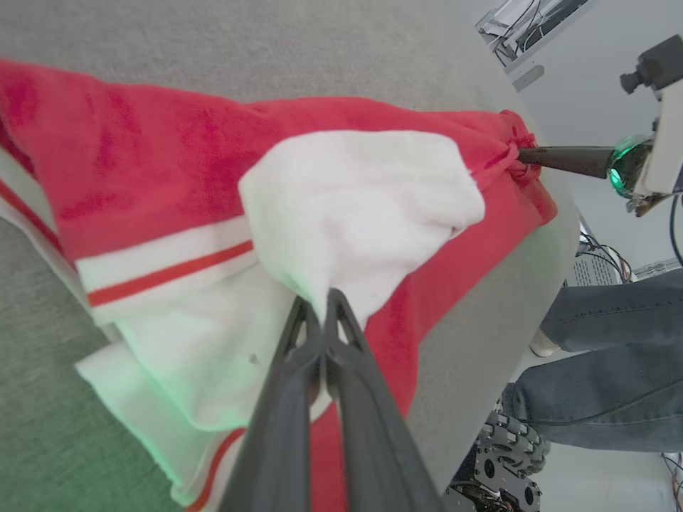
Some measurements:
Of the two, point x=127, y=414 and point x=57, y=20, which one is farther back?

Point x=57, y=20

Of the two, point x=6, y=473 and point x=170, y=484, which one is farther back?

Point x=170, y=484

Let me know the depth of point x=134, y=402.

10.8 centimeters

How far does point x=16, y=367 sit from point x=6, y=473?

2.9 centimeters

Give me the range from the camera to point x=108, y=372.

10.6 centimeters

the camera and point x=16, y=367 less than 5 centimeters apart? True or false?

False

